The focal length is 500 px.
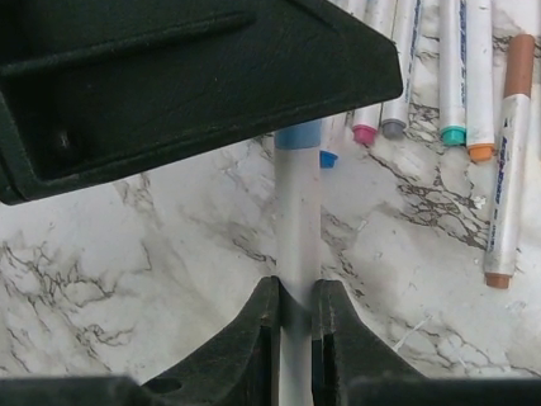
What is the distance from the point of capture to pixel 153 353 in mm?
276

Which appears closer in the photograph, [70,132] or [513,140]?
[70,132]

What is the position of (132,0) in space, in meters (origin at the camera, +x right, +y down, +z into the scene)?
(-0.028, -0.041, 0.106)

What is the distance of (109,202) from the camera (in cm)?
29.6

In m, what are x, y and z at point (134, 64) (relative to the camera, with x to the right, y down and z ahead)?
(-0.028, -0.029, 0.110)

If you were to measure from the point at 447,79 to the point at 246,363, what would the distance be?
7.93 inches

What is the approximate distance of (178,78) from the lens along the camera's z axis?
4.37 inches

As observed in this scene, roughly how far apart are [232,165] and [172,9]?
171mm

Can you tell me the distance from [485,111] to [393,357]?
182 mm

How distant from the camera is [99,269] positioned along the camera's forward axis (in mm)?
292

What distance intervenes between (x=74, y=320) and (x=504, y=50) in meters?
0.28

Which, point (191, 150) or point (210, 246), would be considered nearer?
point (191, 150)

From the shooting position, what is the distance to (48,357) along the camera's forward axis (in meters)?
0.29

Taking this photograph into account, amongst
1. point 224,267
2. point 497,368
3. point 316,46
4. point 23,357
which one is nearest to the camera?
point 316,46

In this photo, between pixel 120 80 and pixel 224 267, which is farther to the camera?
pixel 224 267

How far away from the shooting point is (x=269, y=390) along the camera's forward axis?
0.10m

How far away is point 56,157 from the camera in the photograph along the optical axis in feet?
0.35

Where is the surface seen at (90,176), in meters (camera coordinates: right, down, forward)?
(-0.036, -0.005, 0.106)

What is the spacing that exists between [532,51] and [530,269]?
107 mm

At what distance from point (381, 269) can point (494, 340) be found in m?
0.06

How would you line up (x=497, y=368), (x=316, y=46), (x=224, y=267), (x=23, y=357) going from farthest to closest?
(x=23, y=357) > (x=224, y=267) > (x=497, y=368) > (x=316, y=46)

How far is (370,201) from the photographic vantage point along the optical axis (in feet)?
0.83

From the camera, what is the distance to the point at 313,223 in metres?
0.14
